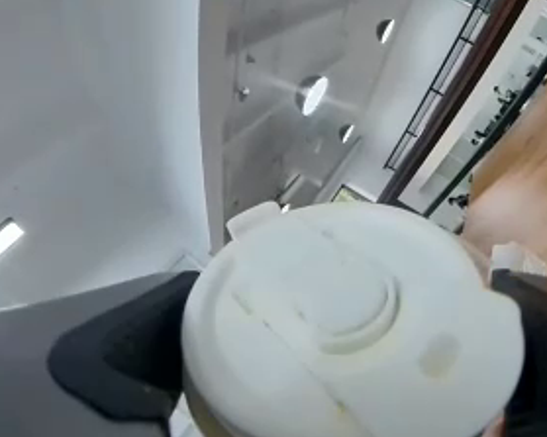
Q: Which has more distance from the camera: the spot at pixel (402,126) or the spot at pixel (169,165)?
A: the spot at pixel (402,126)
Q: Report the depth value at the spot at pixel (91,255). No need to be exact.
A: approx. 3.0 m
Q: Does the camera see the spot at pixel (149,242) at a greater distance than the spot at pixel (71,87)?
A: yep
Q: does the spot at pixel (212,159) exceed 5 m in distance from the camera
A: nope
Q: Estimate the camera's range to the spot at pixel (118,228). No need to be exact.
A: approx. 3.2 m
